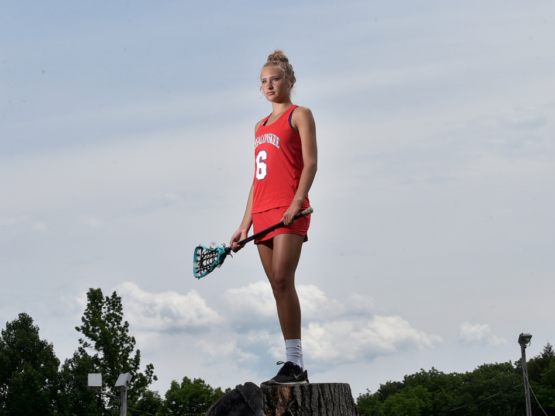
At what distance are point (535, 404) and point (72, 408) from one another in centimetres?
3879

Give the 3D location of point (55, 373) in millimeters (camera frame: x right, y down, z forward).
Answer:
(-15485, 11580, 43852)

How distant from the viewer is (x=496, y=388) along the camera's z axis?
57.2 metres

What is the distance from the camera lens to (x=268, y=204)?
5.44 meters

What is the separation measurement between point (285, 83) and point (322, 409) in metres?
2.83

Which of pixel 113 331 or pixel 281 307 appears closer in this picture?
pixel 281 307

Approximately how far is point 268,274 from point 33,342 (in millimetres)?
46318

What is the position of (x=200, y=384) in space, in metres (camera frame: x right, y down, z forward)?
(-5.75, 13.27, 47.16)

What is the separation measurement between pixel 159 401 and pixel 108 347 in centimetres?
1082

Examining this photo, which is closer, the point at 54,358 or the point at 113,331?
the point at 113,331

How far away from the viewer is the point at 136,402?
4195cm

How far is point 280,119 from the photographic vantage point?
564cm

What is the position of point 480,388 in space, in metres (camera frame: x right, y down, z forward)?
(18.79, 16.76, 58.36)

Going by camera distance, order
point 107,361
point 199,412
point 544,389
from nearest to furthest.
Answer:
point 107,361 < point 199,412 < point 544,389

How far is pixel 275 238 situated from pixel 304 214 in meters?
0.33

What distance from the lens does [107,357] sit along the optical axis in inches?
1474

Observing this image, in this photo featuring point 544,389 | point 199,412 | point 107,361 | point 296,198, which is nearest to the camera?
point 296,198

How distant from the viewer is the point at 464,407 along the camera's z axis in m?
56.6

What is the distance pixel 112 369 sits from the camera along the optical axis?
3701cm

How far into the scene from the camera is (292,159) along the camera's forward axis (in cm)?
547

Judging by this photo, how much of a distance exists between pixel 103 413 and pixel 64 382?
3.84m

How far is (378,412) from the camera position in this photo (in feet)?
186

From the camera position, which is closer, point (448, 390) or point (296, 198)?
point (296, 198)
